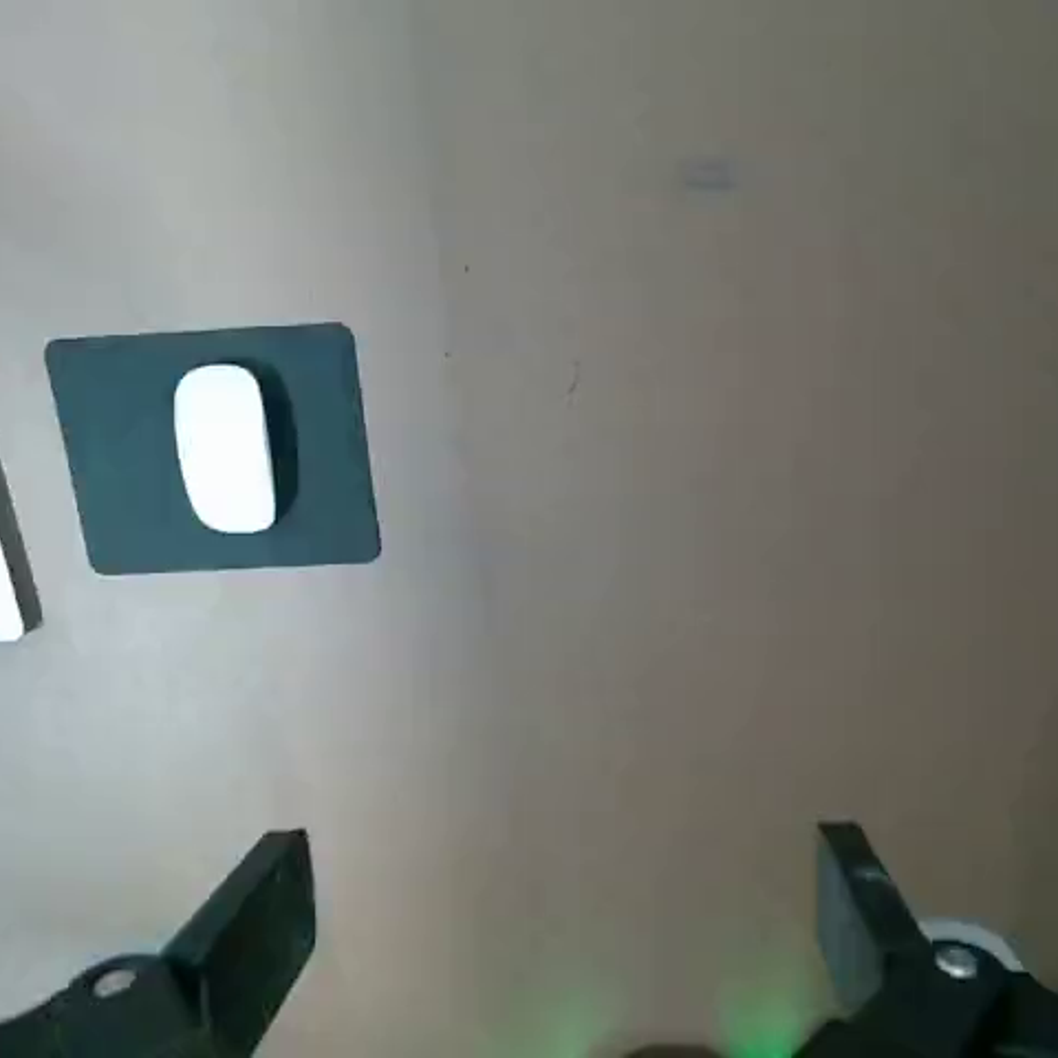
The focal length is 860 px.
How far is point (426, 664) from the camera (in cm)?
61.8
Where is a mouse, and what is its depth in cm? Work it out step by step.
Pixel: (223, 446)
Endpoints: (210, 364), (236, 532)
Apparent size = sqrt((236 - 210)**2 + (532 - 364)**2) = 170 px
Real size ~ 11.3 cm
Distance from the camera = focal length * real size / apparent size = 860 * 11.3 / 170 = 57.2 cm
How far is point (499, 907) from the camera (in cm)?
66.9
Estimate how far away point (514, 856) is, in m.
0.657
